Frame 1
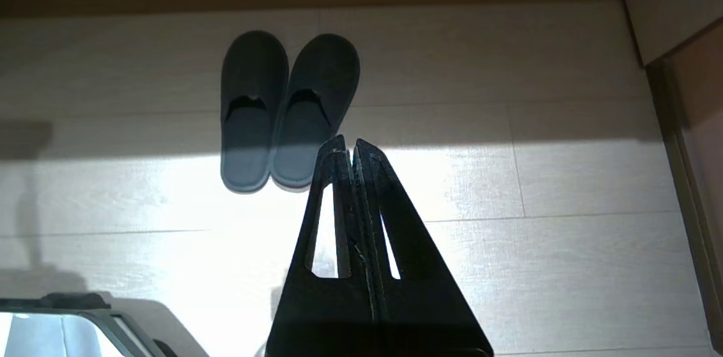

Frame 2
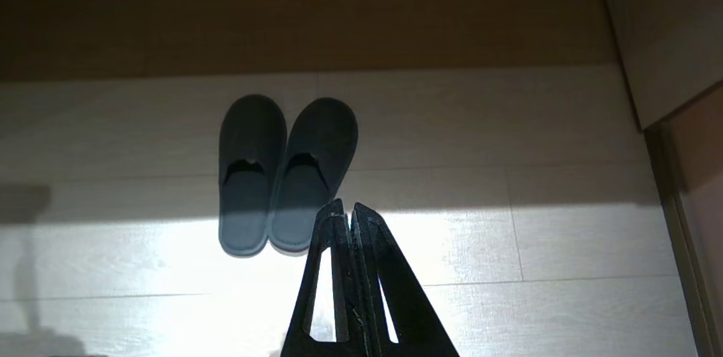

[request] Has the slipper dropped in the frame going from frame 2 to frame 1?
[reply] No.
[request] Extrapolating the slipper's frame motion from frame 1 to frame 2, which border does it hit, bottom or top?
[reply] Bottom.
